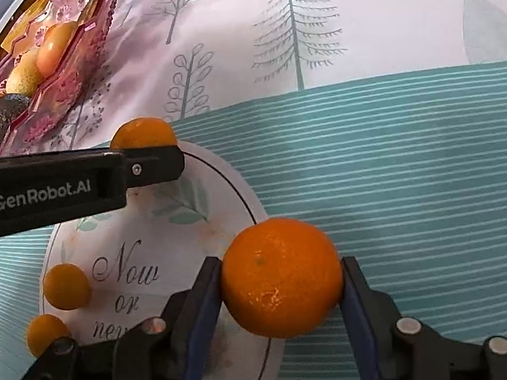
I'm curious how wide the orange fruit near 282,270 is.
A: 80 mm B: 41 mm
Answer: B: 41 mm
